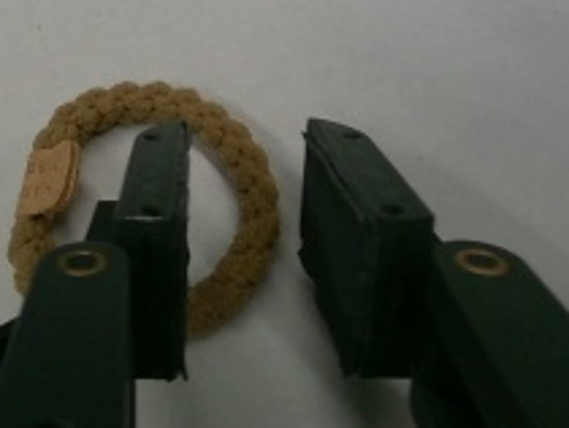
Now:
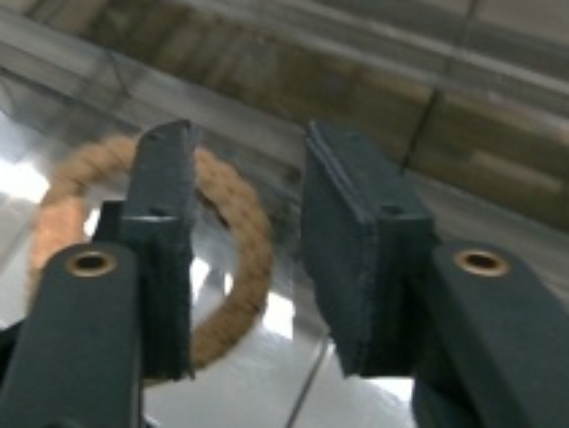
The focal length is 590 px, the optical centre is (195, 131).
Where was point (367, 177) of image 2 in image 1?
on the gripper
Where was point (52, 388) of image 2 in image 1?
on the gripper
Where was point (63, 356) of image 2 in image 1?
on the gripper
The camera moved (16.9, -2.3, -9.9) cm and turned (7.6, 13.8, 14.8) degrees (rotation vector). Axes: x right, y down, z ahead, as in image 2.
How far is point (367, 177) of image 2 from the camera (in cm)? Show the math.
Match in image 1: it moves with the camera, so can't triangulate
Depth ≈ 8.3 cm
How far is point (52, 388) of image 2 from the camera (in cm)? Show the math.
Match in image 1: it moves with the camera, so can't triangulate
Depth ≈ 5.1 cm
